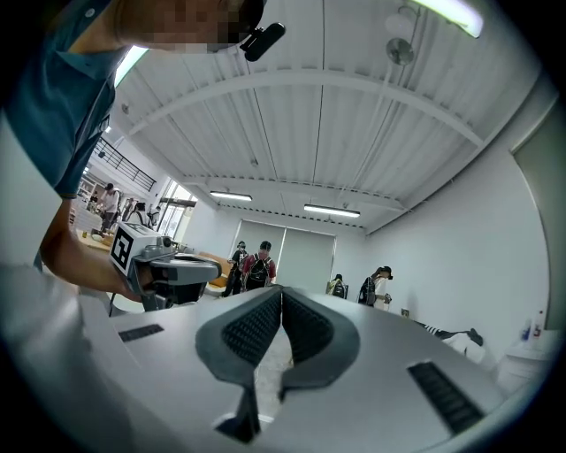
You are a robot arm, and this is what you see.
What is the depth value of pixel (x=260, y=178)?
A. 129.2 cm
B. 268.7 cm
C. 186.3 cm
B
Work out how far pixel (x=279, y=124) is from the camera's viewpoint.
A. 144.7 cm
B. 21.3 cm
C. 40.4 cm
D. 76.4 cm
A
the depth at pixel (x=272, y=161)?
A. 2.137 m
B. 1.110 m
A
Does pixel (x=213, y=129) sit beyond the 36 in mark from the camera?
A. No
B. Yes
B
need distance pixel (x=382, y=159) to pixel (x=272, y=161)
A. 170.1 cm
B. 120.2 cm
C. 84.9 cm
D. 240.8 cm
A
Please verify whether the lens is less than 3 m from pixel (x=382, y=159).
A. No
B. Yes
B
